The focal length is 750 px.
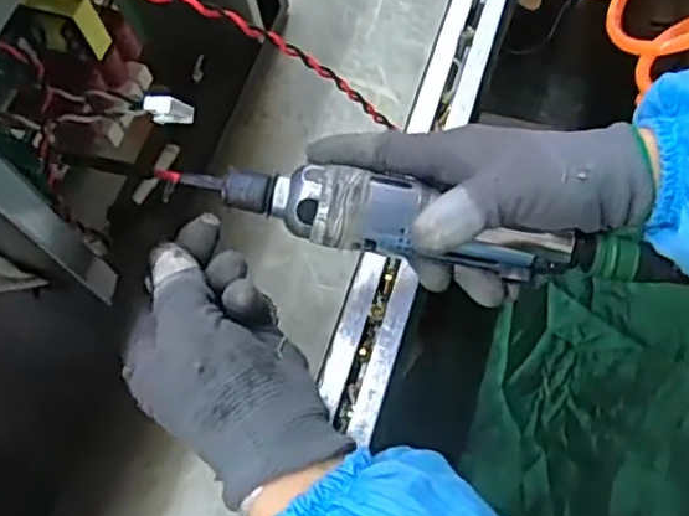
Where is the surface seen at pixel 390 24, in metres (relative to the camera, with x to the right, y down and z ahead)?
(0.035, -0.176, 0.546)

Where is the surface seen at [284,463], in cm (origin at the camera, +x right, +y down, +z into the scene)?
(-2.5, 8.7, 33.9)

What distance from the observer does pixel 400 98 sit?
1.725 feet

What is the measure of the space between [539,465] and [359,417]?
0.613ft

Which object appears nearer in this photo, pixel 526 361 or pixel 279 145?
pixel 279 145

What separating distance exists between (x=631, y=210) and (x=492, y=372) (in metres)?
0.286

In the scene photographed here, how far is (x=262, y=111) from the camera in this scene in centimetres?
52.3

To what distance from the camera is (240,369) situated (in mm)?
345

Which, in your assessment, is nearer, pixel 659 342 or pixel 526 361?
pixel 659 342

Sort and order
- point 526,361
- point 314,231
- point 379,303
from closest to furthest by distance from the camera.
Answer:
1. point 314,231
2. point 379,303
3. point 526,361

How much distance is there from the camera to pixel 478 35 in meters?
0.534

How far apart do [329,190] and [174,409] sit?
0.404ft

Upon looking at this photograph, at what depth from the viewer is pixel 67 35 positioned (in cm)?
33.6

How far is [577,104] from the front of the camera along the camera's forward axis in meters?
1.288

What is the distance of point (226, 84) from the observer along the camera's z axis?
1.698 ft

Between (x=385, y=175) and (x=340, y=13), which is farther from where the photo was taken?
(x=340, y=13)

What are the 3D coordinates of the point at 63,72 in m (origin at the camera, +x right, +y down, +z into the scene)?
(-0.134, -0.089, 0.359)

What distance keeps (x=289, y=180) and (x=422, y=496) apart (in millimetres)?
161

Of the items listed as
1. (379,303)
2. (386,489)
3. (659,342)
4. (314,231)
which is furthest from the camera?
(659,342)

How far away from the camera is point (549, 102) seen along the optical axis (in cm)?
130.0

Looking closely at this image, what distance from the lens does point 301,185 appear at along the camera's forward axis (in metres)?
0.372

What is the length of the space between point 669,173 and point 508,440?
11.54 inches

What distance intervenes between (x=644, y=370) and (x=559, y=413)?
0.071 metres
